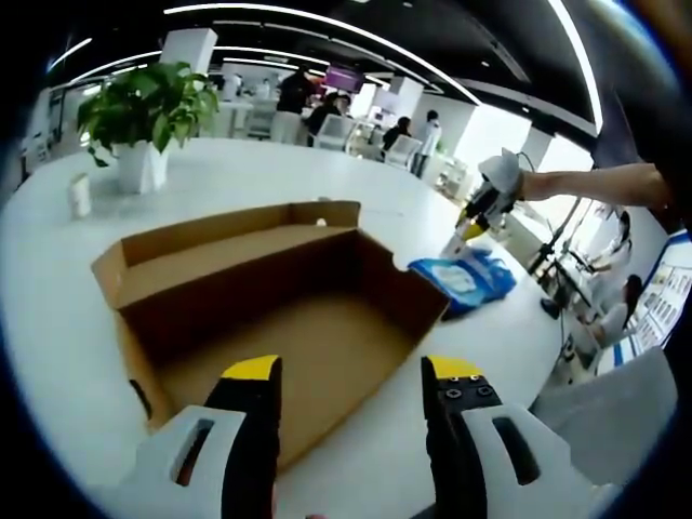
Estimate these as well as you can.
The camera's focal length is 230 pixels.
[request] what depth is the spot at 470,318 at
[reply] 36.8 cm
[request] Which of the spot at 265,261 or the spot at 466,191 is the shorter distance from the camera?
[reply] the spot at 265,261
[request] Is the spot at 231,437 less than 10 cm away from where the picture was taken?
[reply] yes
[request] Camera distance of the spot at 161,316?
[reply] 13.7 cm
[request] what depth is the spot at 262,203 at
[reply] 44.7 cm
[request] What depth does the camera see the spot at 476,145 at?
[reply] 448.1 cm
